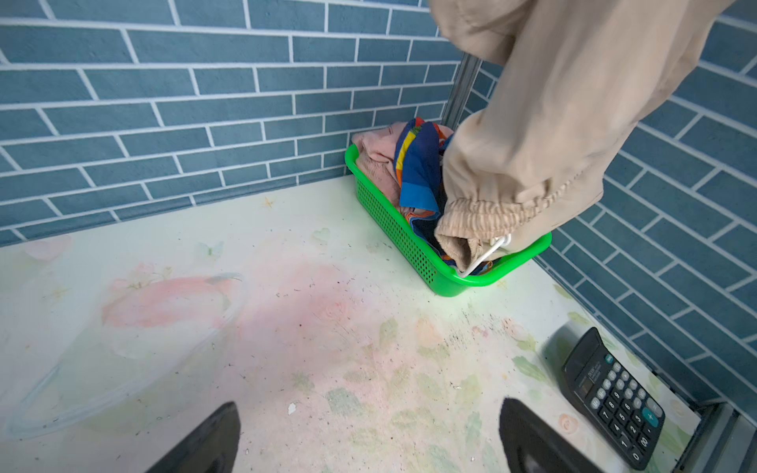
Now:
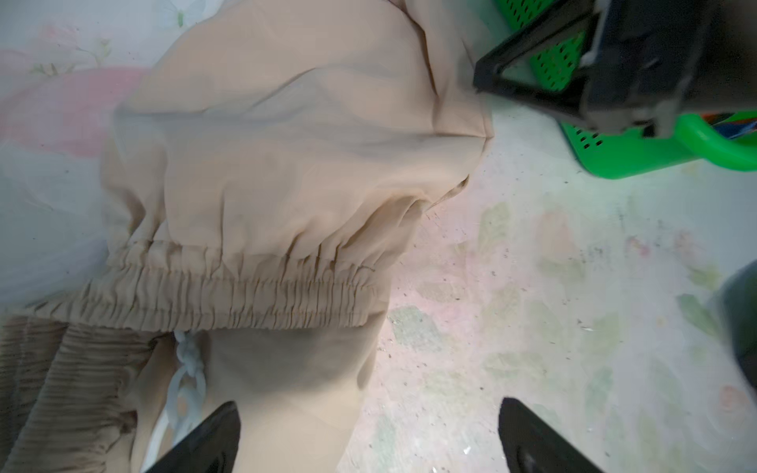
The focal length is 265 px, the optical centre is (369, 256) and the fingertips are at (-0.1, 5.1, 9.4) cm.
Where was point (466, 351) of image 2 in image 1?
[378, 412]
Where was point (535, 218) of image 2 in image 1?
[412, 324]
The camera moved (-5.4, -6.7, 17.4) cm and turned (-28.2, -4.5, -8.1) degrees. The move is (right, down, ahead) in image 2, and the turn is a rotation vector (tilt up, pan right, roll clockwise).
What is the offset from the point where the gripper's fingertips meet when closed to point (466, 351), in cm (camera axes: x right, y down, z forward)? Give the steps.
Match in image 1: (378, 412)
Lens distortion: small, but non-square pixels can throw off triangulation
Depth by eye ≈ 22.3 cm
Right of the camera ≈ 8.2 cm
Down from the camera ≈ 7.4 cm
From the fingertips = (right, down, depth) − fingertips = (8.2, 7.4, 22.3) − (-0.1, 5.1, 9.4) = (8.3, 2.3, 12.9) cm
Between the fingers? no
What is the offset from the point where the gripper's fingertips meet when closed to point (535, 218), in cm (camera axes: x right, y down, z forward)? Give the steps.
Match in image 1: (412, 324)
Lens distortion: small
With the camera's turn undone = (412, 324) rotated by (28.2, 4.5, 8.1) degrees = (433, 198)
Shift in x = 433 − 535 = -102 px
Pixels from centre = 433 − 369 = 64 px
Depth = (focal length × move right − pixels from centre × move ahead) / shift = (265 × (-5.4) − 64 × 17.4) / (-102) = (-1431 − 1113.6) / (-102) = -2544.6 / (-102) = 24.9 cm
Right of the camera ≈ 15.7 cm
Down from the camera ≈ -3.3 cm
From the fingertips = (right, down, depth) − fingertips = (15.7, -3.3, 24.9) − (-0.1, 5.1, 9.4) = (15.8, -8.4, 15.5) cm
Between the fingers? no
